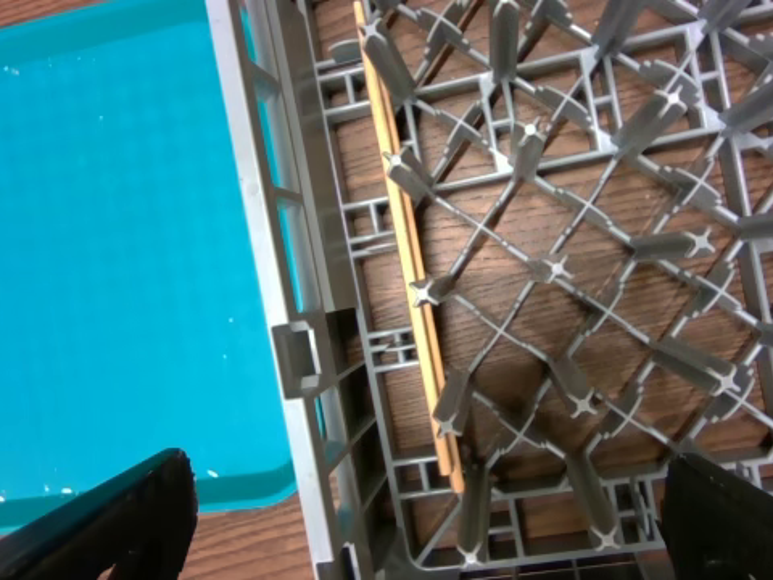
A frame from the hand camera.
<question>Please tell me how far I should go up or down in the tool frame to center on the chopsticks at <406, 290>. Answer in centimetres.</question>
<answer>It's 5 centimetres down.</answer>
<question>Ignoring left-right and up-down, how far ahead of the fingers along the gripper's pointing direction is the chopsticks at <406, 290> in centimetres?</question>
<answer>Around 18 centimetres forward.</answer>
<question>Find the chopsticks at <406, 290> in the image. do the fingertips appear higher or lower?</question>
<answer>The fingertips are lower in the image.</answer>
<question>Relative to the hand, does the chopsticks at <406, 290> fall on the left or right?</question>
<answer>The chopsticks at <406, 290>? left.</answer>
